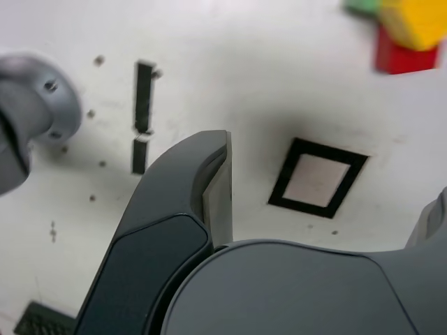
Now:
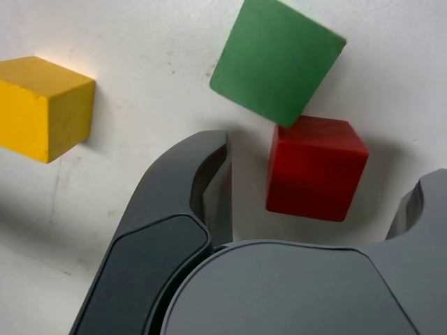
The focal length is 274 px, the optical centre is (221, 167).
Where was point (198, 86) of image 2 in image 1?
[319, 13]
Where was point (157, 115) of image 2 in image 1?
[292, 42]
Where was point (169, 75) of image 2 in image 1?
[300, 12]
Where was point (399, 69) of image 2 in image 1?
out of view
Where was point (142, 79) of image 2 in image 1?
[283, 20]
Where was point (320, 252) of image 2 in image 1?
on the gripper
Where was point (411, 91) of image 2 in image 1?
out of view
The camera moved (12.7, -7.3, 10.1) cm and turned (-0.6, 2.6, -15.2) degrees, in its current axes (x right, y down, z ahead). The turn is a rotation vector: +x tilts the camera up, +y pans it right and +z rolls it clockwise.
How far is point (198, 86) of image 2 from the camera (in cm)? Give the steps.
Match in image 1: (319, 13)
Lens distortion: small
Corrected for the turn = (319, 13) rotated by (0.6, -2.6, 15.2) degrees = (342, 41)
Parallax in x = 342 - 198 = 144 px
Pixels from centre = 342 - 221 = 121 px
Depth = (focal length × move right - pixels from centre × move ahead) / parallax = (274 × 12.7 - 121 × 10.1) / 144 = (3479.8 - 1222.1) / 144 = 2257.7 / 144 = 15.7 cm
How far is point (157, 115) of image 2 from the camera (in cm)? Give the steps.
Match in image 1: (292, 42)
Lens distortion: small
Corrected for the turn = (292, 42) rotated by (0.6, -2.6, 15.2) degrees = (310, 61)
Parallax in x = 310 - 157 = 153 px
Pixels from centre = 310 - 221 = 89 px
Depth = (focal length × move right - pixels from centre × move ahead) / parallax = (274 × 12.7 - 89 × 10.1) / 153 = (3479.8 - 898.9) / 153 = 2580.9 / 153 = 16.9 cm
